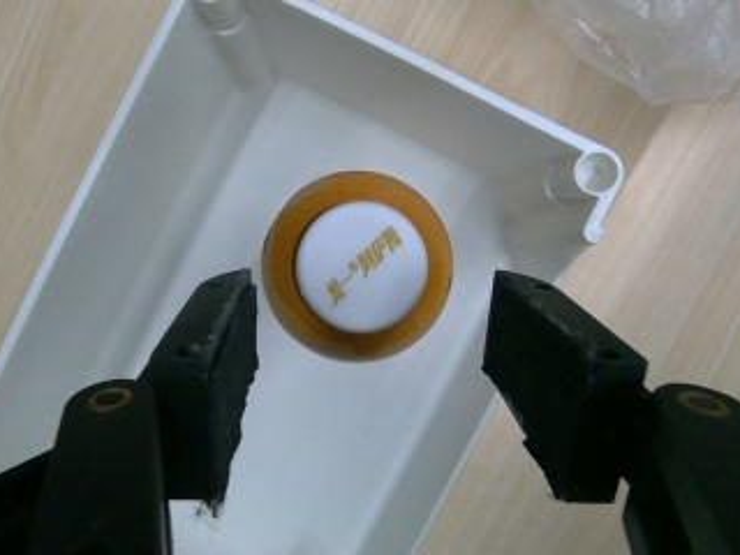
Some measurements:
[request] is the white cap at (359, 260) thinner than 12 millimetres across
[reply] No.
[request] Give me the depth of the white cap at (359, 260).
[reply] ~112 millimetres.
